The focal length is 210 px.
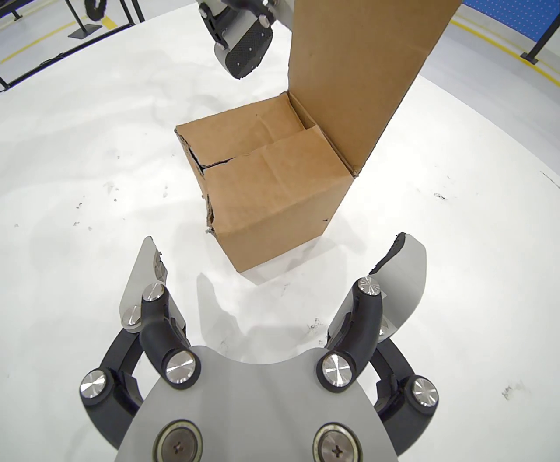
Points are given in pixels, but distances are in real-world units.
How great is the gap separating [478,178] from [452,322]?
15.2 cm

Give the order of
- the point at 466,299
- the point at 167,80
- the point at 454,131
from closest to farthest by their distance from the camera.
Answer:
1. the point at 466,299
2. the point at 454,131
3. the point at 167,80

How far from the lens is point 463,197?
0.19m

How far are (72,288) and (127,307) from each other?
141 millimetres

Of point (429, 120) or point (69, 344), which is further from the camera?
point (429, 120)

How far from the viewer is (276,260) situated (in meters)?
0.18

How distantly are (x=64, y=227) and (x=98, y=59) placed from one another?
0.31 meters

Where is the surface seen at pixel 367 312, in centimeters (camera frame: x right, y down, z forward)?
(3.5, 2.9, 7.1)

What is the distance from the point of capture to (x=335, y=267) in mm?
171

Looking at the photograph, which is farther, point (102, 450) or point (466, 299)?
point (466, 299)

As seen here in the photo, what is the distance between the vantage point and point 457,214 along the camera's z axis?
0.18 m

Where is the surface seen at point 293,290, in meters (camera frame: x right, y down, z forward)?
(0.020, 0.049, 0.166)

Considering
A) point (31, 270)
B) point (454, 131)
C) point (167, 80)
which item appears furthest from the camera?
point (167, 80)

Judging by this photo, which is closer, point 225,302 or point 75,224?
point 225,302

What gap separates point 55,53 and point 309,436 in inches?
114.35

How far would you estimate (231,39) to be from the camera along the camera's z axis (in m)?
0.18

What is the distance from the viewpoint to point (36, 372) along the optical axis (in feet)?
0.49

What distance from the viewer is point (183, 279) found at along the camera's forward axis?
0.17m

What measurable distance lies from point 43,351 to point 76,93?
1.095 feet

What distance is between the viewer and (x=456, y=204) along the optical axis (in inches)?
7.38

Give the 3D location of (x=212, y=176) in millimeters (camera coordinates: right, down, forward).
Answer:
(-31, -29, 120)

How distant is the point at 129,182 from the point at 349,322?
0.24 m

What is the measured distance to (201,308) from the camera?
0.16 meters
